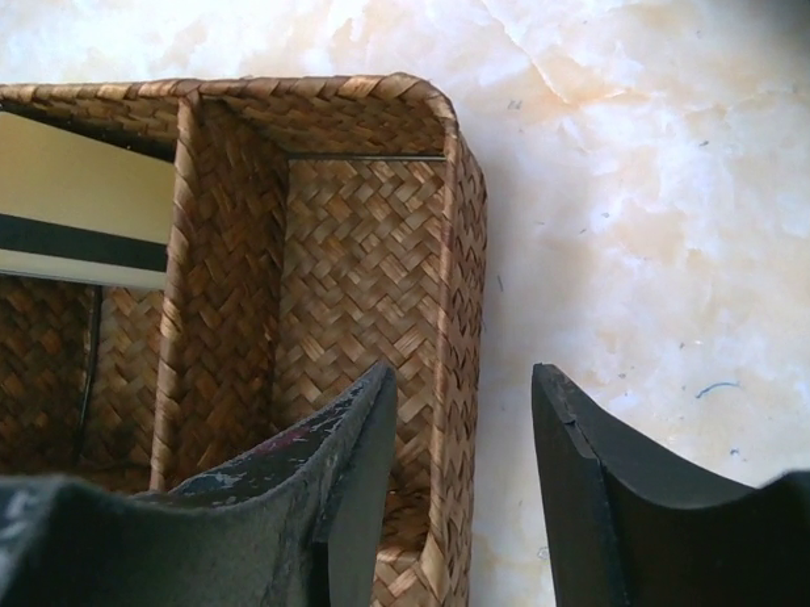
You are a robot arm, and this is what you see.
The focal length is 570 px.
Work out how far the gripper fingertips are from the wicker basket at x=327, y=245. 0.139 m
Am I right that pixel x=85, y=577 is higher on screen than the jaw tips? no
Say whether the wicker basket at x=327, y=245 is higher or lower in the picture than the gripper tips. higher
